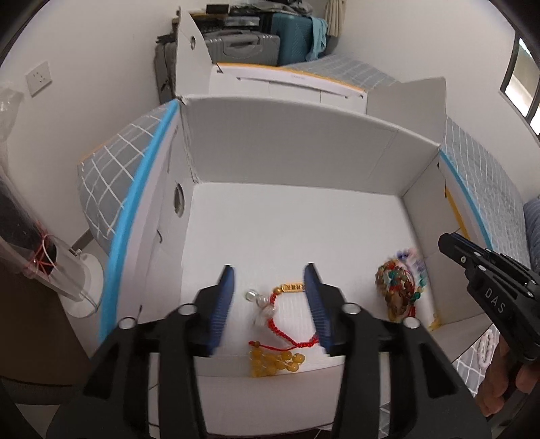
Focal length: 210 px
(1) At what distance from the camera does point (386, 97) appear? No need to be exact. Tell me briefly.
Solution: Point (386, 97) appears at a camera distance of 31 centimeters.
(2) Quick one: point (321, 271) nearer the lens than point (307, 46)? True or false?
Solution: true
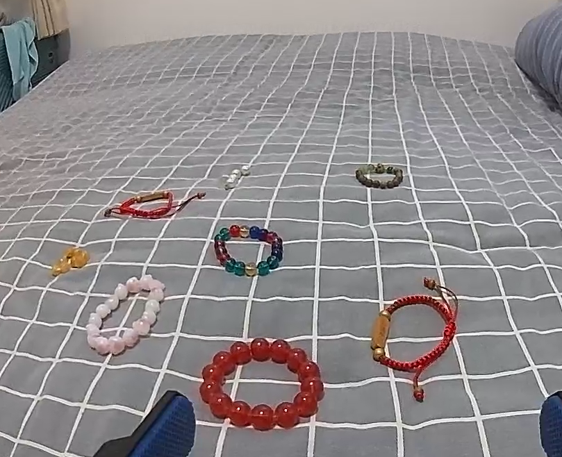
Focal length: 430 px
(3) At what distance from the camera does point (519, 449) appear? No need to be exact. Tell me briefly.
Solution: Point (519, 449) appears at a camera distance of 18 centimeters.
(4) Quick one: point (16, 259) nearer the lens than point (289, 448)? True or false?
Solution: false
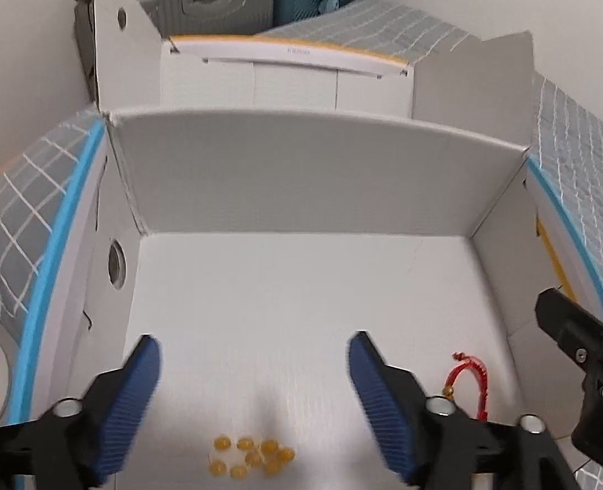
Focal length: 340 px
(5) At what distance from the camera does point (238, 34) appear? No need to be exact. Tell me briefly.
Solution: Point (238, 34) appears at a camera distance of 70 centimeters.
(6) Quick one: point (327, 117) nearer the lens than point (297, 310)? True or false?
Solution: true
